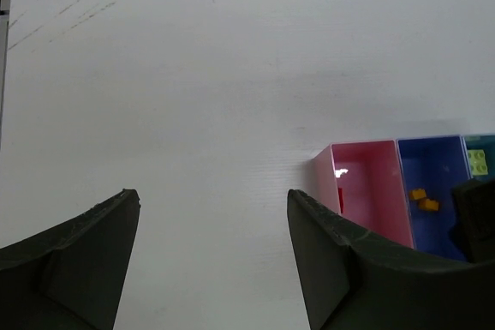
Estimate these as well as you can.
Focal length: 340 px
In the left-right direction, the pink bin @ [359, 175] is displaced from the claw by 180 millimetres right.
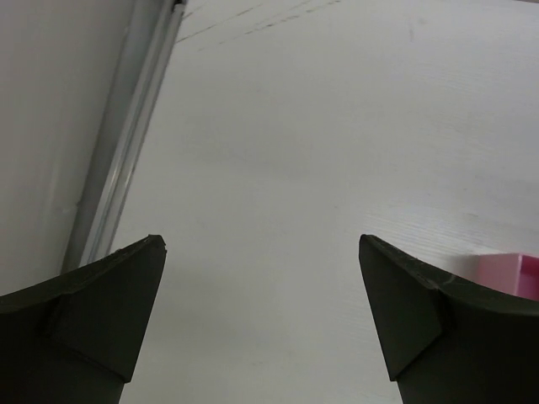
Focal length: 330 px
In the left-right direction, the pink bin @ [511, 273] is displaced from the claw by 217 millimetres right.
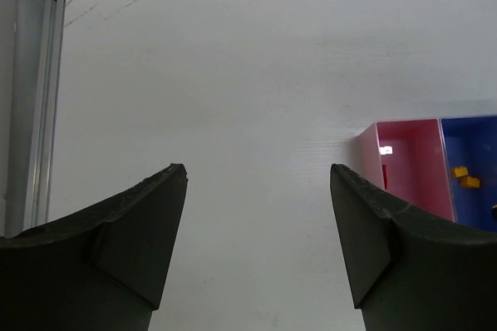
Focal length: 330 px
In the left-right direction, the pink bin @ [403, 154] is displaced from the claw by 184 millimetres right.
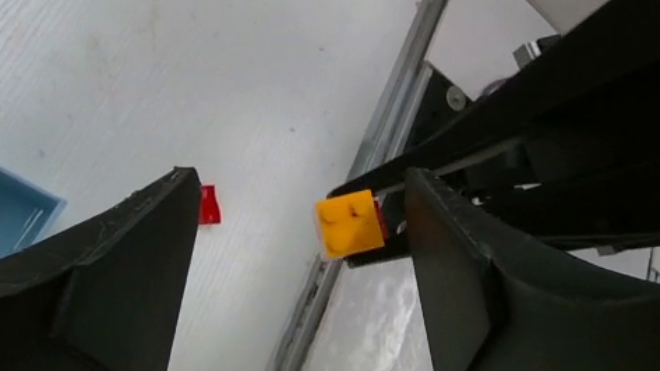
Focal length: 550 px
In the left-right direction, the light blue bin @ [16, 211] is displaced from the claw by 198 millimetres left.
